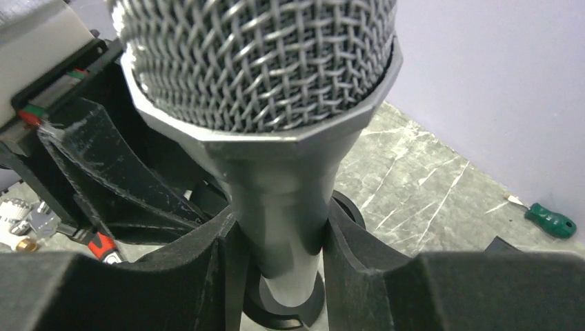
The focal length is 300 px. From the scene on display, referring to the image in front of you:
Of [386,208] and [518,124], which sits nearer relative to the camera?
[518,124]

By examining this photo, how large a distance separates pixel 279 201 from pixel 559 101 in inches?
16.74

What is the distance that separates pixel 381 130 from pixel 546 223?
0.290 m

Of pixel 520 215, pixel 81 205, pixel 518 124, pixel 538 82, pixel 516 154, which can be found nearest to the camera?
pixel 81 205

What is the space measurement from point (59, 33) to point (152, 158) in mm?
65

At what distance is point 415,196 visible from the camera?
49.9 cm

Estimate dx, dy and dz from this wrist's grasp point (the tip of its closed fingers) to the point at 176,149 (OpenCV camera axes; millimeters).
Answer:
(-61, -27, 16)

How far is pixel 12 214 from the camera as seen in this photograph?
0.497 m

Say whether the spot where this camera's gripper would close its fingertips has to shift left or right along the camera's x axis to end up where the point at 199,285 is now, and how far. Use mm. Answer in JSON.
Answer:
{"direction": "left", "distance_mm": 17}

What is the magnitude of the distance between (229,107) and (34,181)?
131 mm

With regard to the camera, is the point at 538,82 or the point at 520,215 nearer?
the point at 538,82

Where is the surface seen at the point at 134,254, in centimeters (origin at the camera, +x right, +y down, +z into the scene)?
(-26.6, 14.7, 48.3)

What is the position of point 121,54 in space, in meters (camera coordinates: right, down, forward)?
(-0.084, -0.052, 0.141)

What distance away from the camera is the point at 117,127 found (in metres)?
0.139

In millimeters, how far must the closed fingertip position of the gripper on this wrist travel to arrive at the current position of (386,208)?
380

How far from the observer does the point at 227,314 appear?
0.093 m

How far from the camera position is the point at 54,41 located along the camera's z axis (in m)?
0.123

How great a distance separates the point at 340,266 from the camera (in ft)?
0.236

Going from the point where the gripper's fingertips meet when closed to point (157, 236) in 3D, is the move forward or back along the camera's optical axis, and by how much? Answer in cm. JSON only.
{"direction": "forward", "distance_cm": 1.9}

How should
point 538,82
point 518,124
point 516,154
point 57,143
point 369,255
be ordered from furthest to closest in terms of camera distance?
point 516,154, point 518,124, point 538,82, point 57,143, point 369,255

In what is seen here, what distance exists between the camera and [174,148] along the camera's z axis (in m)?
0.164

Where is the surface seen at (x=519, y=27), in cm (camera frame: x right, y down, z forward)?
(25.0, -15.5, 33.5)

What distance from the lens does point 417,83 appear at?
1.663 ft

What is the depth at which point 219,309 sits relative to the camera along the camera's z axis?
3.29 inches

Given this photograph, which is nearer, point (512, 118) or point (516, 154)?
point (512, 118)

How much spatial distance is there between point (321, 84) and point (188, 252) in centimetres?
5.5

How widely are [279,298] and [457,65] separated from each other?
42.3 cm
